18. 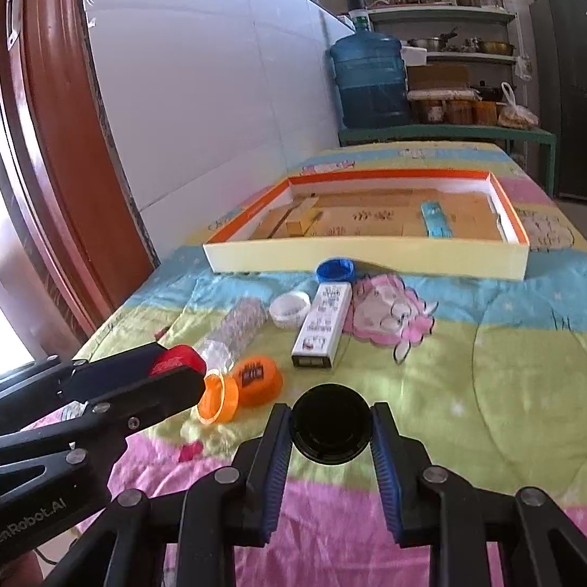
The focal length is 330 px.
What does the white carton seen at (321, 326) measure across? 2.7 cm wide.
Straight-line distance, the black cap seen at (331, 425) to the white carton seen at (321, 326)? Straight line: 10.5 cm.
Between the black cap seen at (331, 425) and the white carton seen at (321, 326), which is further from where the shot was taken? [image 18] I'd go with the white carton.
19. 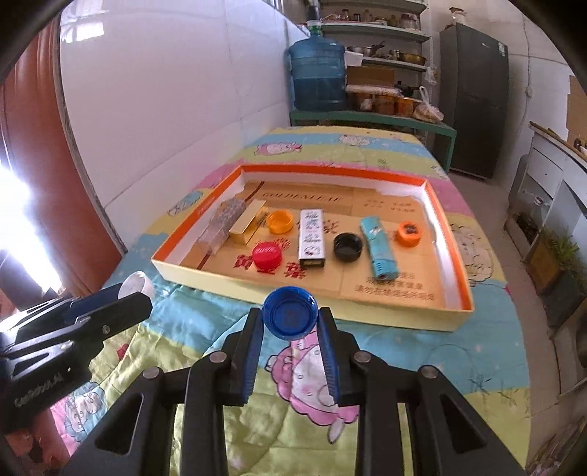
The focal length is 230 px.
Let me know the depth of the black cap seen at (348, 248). I'd estimate 21.8 cm.
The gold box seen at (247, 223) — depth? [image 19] Estimated at 24.5 cm.
